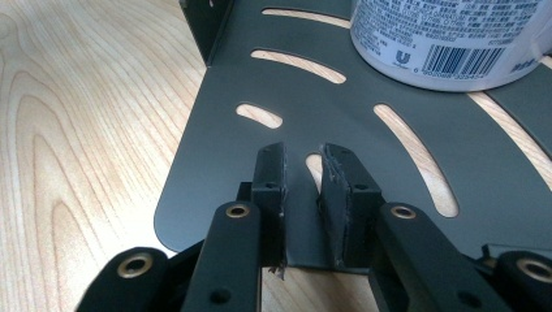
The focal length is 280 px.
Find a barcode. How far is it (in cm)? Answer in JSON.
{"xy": [451, 61], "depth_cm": 11.1}
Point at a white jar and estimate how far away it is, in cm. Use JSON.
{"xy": [457, 46], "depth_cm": 10.5}
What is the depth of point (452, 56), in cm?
10.9
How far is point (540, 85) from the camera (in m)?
0.123
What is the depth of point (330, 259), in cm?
9.6
